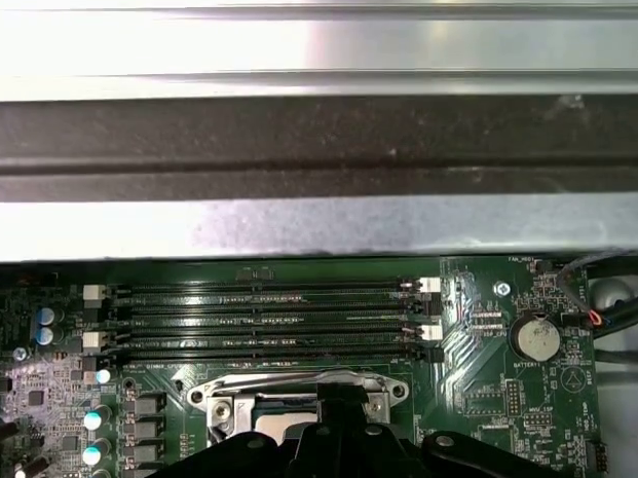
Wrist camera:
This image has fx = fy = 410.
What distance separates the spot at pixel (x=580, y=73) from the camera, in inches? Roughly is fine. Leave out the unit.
9
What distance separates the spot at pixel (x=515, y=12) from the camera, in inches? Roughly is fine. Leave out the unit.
9
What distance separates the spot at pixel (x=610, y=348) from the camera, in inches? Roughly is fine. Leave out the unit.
8
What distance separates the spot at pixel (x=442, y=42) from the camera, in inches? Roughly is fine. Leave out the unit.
9
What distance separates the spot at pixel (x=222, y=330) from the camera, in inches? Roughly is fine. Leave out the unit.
7
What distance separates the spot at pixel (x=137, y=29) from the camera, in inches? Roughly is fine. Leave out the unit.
9
